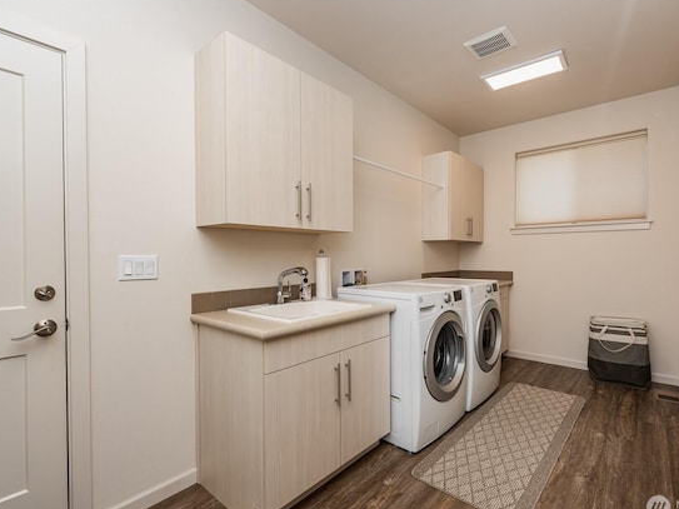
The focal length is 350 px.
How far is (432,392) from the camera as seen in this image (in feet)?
6.62

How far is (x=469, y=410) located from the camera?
2416 millimetres

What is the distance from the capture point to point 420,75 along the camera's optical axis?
2.75 metres

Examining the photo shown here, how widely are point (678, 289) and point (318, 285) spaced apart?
3.10m

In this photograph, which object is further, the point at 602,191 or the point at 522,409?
the point at 602,191

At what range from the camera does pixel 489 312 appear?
8.69ft

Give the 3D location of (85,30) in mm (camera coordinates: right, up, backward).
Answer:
(-1036, 919, -1509)

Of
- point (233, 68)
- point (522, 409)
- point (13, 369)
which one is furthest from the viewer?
point (522, 409)

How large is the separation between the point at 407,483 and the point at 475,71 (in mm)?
2823

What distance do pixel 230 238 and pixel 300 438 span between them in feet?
3.58

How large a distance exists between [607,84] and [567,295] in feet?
6.33

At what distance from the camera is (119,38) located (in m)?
1.60

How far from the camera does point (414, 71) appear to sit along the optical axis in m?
2.70

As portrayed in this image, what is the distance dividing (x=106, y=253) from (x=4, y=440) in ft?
2.46

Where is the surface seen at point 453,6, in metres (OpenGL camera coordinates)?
(0.66, 1.41, -1.96)

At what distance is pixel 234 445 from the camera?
5.04 feet

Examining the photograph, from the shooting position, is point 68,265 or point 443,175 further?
point 443,175

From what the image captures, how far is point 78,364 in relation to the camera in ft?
4.83

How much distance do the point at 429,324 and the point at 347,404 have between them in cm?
67

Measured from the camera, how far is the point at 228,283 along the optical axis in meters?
1.96

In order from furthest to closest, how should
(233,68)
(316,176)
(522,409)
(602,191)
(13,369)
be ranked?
(602,191) > (522,409) > (316,176) > (233,68) > (13,369)

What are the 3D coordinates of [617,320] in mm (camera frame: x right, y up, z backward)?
(2520, -602, -2973)

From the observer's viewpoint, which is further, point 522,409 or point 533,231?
point 533,231
